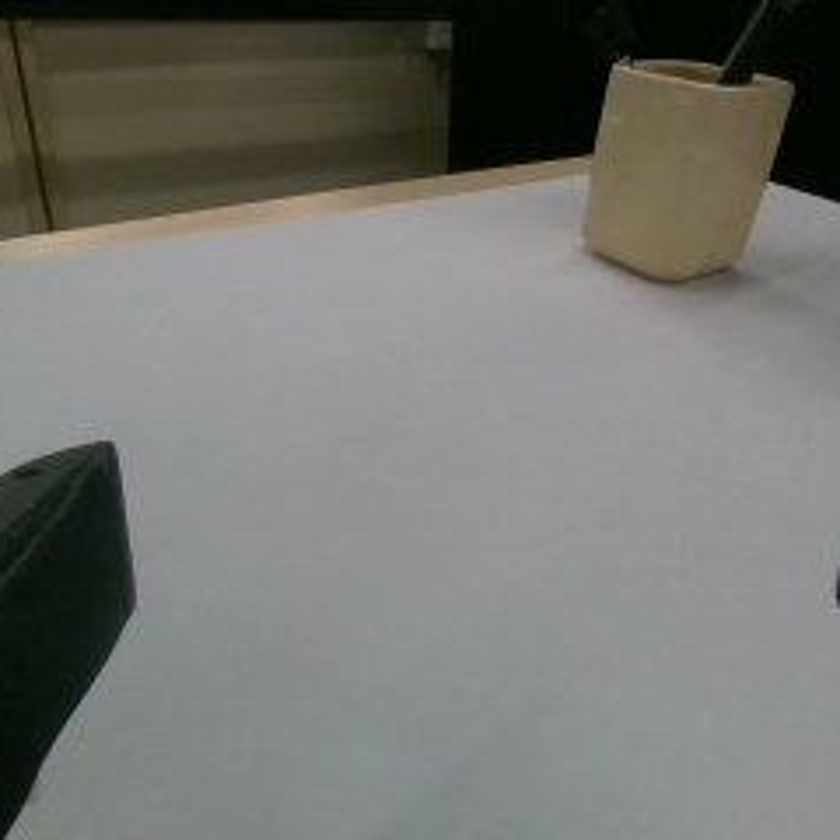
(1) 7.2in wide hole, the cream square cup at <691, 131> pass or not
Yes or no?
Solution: yes
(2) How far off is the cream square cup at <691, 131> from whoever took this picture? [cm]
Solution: 40cm
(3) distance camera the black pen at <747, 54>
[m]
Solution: 0.40m
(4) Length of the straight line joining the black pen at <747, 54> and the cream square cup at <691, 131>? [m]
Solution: 0.06m
